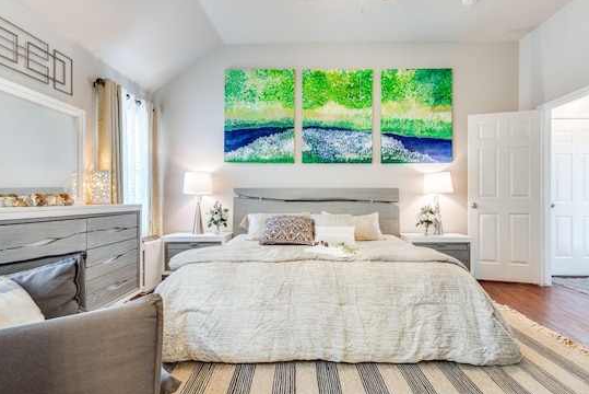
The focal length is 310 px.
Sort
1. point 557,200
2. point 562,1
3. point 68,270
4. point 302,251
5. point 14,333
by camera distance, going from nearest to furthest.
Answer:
1. point 14,333
2. point 68,270
3. point 302,251
4. point 562,1
5. point 557,200

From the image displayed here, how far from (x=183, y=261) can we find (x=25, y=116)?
5.26 ft

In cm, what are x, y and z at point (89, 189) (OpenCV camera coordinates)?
(-193, -7, 303)

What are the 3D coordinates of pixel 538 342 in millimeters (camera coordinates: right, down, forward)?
(1746, 1035, 2136)

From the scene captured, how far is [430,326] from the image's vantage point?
1.88 m

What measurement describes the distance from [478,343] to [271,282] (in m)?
1.31

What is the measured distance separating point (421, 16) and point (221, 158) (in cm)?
294

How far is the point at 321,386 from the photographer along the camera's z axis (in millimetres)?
1689

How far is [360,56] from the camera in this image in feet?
13.2

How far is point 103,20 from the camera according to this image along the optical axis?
9.25ft

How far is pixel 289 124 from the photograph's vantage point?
408 centimetres

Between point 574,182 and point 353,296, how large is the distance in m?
4.12

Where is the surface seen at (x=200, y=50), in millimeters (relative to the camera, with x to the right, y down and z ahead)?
(-1191, -1866, 4013)

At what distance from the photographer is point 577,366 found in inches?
71.7

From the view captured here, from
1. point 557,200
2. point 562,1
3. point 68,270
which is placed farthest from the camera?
point 557,200

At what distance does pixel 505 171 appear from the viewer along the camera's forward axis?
366 cm

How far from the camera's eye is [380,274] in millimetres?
2032

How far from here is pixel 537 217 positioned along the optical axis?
3547 mm

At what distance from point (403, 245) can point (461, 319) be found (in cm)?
93

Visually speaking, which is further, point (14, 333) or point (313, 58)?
point (313, 58)

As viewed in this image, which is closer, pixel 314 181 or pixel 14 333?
pixel 14 333

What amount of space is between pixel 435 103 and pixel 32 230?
4.23 m

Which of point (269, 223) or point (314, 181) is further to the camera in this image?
point (314, 181)
